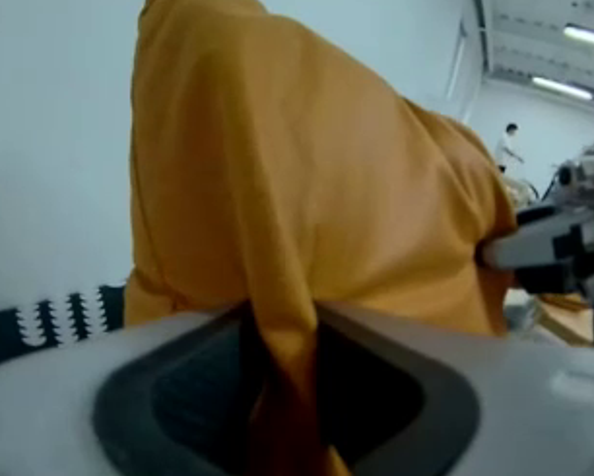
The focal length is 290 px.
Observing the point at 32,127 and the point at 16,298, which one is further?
the point at 16,298

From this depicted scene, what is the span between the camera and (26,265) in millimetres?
457

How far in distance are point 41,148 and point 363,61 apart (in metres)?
1.200

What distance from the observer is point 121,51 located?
40.4cm

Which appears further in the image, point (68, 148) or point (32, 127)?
point (68, 148)

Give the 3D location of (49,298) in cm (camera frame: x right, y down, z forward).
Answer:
(-52.1, 16.1, 52.1)

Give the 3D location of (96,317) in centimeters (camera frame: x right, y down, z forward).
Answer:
(-44.6, 20.4, 59.3)

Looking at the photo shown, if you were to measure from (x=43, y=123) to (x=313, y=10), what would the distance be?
2.627 ft

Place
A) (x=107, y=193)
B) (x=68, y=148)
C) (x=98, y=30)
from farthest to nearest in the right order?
(x=107, y=193) > (x=68, y=148) > (x=98, y=30)

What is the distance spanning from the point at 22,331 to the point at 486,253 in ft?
2.504

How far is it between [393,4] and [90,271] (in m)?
1.580

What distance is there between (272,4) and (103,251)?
75.6 centimetres

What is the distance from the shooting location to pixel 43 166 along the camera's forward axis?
0.403 meters

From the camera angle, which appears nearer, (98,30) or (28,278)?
(98,30)

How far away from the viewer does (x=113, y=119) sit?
1.528 ft

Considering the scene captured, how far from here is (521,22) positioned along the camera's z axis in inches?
106.56

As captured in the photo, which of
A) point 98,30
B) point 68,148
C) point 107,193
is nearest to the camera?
point 98,30

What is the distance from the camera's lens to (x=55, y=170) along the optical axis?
424mm

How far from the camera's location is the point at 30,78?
310 mm

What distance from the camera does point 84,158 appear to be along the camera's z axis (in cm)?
45.9

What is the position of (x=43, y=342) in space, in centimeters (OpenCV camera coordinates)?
(-51.4, 25.4, 49.7)

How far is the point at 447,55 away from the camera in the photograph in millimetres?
2172

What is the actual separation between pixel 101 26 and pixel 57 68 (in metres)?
0.111
